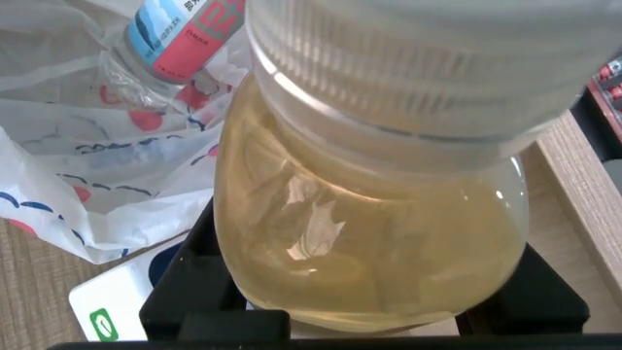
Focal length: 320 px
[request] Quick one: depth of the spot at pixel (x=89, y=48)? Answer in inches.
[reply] approx. 10.5 inches
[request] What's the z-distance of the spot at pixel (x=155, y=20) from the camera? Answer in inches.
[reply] approx. 8.4 inches
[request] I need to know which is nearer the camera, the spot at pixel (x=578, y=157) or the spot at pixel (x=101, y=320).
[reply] the spot at pixel (x=101, y=320)
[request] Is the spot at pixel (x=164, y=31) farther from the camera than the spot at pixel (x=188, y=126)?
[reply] nope
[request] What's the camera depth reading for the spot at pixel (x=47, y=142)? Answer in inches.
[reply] approx. 8.6 inches
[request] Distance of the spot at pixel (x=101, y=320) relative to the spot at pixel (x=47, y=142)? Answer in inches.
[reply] approx. 5.1 inches
